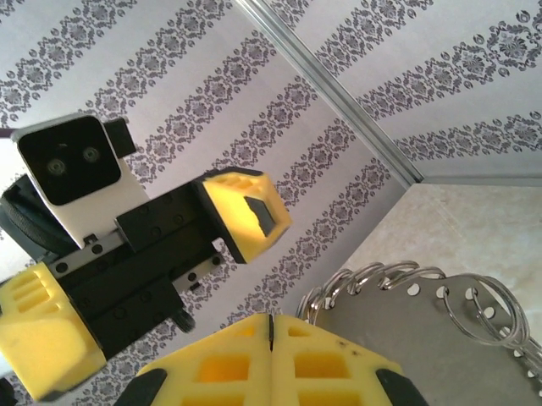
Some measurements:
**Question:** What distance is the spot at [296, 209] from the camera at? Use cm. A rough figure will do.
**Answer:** 79 cm

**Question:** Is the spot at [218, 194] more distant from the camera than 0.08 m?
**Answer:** yes

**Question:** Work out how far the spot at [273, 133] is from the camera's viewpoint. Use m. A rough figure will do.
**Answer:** 0.76 m

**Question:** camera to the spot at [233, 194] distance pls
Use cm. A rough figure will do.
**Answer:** 18 cm

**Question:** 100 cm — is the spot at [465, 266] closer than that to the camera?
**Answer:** yes

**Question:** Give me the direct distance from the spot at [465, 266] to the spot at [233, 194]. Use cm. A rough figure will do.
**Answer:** 44 cm

